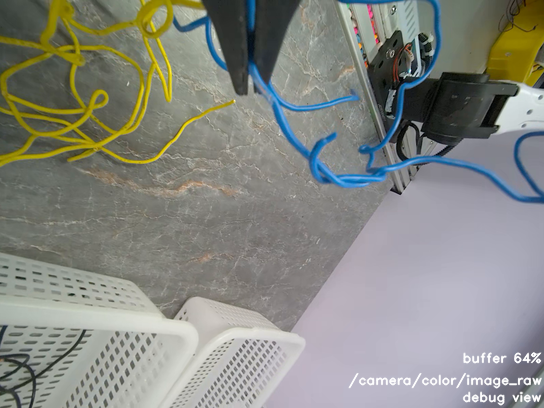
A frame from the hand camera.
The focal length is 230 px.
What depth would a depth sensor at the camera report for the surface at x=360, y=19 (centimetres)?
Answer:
32.6
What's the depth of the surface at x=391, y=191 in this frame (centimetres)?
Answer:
70.2
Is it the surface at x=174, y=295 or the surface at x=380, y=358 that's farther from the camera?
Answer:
surface at x=380, y=358
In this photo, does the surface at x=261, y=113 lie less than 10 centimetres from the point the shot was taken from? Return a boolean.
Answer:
False
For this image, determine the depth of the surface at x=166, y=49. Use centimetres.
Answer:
19.6
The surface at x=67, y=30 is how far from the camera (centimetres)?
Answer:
15.4
